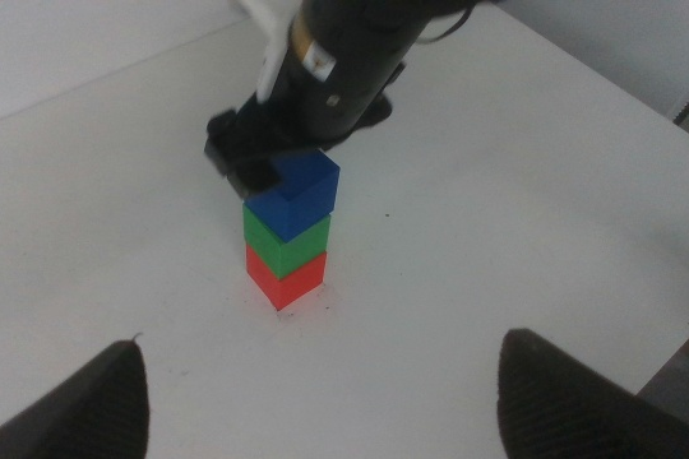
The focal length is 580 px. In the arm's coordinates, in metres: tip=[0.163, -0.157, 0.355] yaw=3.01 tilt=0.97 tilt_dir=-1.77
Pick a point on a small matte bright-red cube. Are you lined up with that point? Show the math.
Small matte bright-red cube: at (285, 288)
Where the gripper would land, going straight down: below the image
Gap right in the image ≈ 0.010 m
Gap up in the image ≈ 0.194 m
Image right, in the arm's axes = (cos(yaw), sin(yaw)) = (cos(3.01), sin(3.01)) = (-0.991, 0.131)
Image up, in the arm's axes = (-sin(yaw), cos(yaw)) = (-0.131, -0.991)
Move = gap right · image right + gap up · image up = 0.010 · (-0.991, 0.131) + 0.194 · (-0.131, -0.991) = (-0.035, -0.191) m
Goal = tip + move = (0.163, -0.157) + (-0.035, -0.191) = (0.128, -0.348) m
Distance to move = √((-0.035)² + (-0.191)²) = 0.194 m
Lined up (within 0.02 m)? 0.194 ≥ 0.02, so no
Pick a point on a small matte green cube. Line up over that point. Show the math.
Small matte green cube: at (285, 255)
Where the gripper would land, going straight down: below the image
Gap right in the image ≈ 0.007 m
Gap up in the image ≈ 0.195 m
Image right, in the arm's axes = (cos(yaw), sin(yaw)) = (cos(3.01), sin(3.01)) = (-0.991, 0.131)
Image up, in the arm's axes = (-sin(yaw), cos(yaw)) = (-0.131, -0.991)
Move = gap right · image right + gap up · image up = 0.007 · (-0.991, 0.131) + 0.195 · (-0.131, -0.991) = (-0.032, -0.192) m
Goal = tip + move = (0.163, -0.157) + (-0.032, -0.192) = (0.131, -0.349) m
Distance to move = √((-0.032)² + (-0.192)²) = 0.195 m
Lined up to begin with (within 0.02 m)? 0.195 ≥ 0.02, so no
